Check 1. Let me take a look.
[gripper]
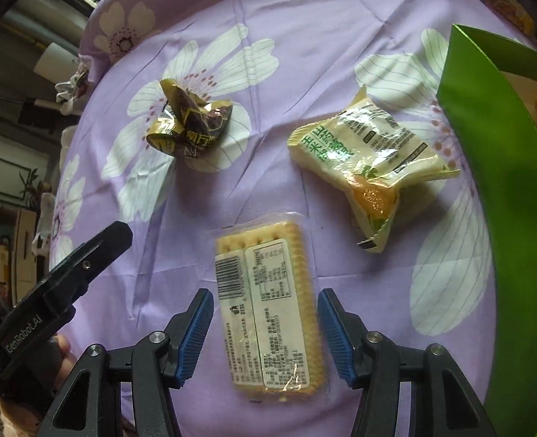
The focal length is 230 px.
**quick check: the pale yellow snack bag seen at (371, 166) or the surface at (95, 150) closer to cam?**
The pale yellow snack bag seen at (371, 166).

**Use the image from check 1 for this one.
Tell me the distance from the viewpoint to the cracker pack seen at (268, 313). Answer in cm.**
~10.0 cm.

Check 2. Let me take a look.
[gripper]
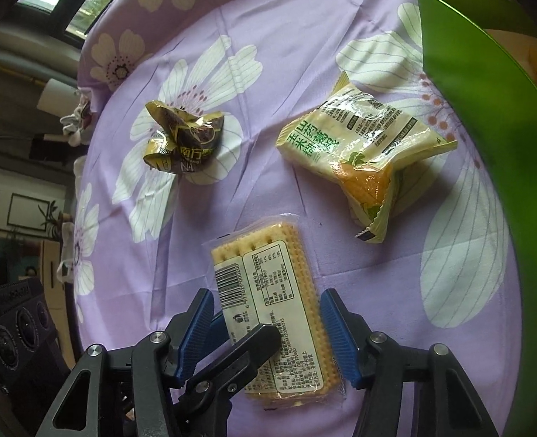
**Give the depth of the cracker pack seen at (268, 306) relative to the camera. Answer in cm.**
~11.7 cm.

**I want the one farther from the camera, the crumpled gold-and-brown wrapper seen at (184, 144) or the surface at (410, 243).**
The crumpled gold-and-brown wrapper seen at (184, 144).

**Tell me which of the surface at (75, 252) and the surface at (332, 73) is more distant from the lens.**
The surface at (75, 252).

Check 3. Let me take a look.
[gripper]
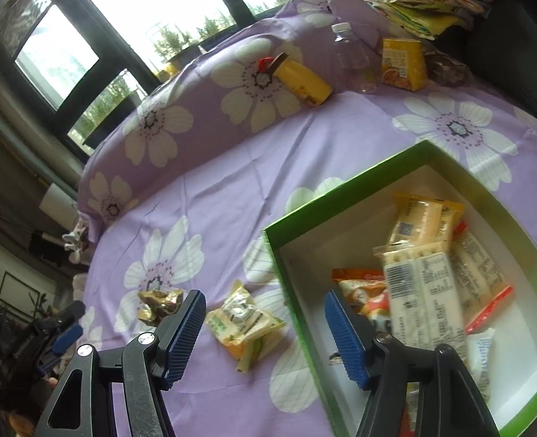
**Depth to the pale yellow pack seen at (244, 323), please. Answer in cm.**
~21.6 cm.

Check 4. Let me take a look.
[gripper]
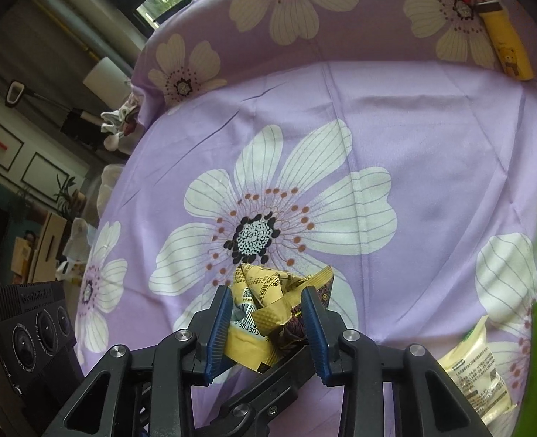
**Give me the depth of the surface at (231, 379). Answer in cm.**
~14.9 cm.

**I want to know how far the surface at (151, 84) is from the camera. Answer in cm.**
~44.8 cm.

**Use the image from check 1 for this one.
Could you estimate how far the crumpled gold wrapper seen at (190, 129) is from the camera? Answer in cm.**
~15.0 cm.

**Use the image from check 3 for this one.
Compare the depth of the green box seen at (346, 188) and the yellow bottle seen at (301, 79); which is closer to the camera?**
The green box.

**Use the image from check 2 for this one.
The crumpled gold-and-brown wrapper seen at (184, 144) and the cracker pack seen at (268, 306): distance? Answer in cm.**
~12.9 cm.

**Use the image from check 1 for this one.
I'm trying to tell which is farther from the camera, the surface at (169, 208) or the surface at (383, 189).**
The surface at (169, 208).

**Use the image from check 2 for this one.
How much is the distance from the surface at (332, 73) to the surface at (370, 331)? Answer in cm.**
~17.5 cm.

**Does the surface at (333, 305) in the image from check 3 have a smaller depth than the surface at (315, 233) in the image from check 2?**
Yes.

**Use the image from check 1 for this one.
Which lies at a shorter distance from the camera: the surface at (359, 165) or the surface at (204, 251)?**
The surface at (359, 165).

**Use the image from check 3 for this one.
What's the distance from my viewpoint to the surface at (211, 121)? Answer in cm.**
~51.1 cm.

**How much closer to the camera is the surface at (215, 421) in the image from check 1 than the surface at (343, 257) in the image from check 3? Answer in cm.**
11.5 cm.

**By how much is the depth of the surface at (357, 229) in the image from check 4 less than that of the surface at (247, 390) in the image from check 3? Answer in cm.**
2.6 cm.

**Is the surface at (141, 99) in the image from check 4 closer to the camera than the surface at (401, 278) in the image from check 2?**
No.

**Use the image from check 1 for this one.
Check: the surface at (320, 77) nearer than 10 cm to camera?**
No.

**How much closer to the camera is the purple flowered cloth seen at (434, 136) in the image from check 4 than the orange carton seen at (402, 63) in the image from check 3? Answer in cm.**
16.5 cm.

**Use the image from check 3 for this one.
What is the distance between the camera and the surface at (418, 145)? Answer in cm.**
~19.4 cm.

